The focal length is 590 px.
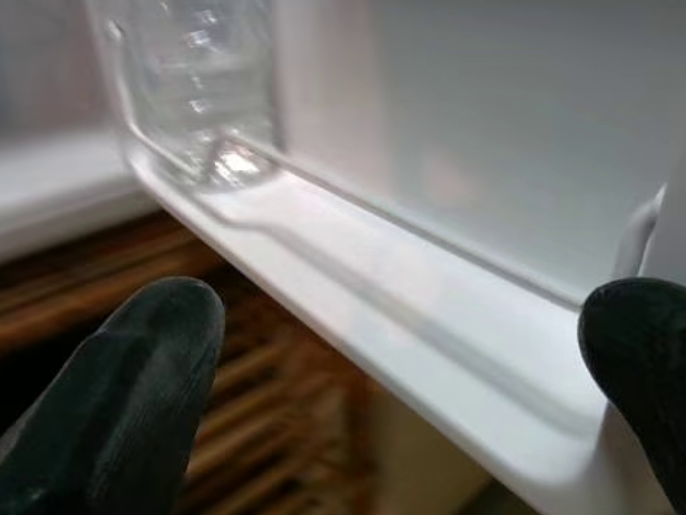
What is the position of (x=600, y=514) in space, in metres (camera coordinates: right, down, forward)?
(0.054, 0.054, 0.121)

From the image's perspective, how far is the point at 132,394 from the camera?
6.9cm

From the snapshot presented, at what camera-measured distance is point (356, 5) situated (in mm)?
218

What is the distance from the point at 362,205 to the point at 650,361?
0.171 m

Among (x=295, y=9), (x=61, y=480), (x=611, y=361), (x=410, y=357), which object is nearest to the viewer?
(x=61, y=480)

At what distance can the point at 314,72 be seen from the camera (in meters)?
0.244

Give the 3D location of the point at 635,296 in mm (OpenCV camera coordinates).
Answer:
(44, 6, 87)

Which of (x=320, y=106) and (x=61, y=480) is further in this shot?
(x=320, y=106)

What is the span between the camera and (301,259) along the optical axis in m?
0.223

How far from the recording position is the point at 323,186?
261 millimetres

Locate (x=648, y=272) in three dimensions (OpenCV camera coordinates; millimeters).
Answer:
(56, 3, 106)

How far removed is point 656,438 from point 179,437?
0.219 ft

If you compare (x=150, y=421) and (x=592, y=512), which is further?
(x=592, y=512)

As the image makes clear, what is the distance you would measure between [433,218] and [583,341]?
11.9 centimetres

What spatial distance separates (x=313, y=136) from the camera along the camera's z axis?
25.9 cm

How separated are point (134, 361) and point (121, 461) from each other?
0.014 metres

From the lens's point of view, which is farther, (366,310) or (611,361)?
(366,310)

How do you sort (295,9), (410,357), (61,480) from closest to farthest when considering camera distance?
1. (61,480)
2. (410,357)
3. (295,9)

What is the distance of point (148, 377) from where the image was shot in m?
0.073

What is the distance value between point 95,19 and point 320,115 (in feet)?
0.326

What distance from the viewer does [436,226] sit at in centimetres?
21.2

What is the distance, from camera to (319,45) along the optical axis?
9.38 inches

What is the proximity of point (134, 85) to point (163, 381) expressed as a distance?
0.210 meters
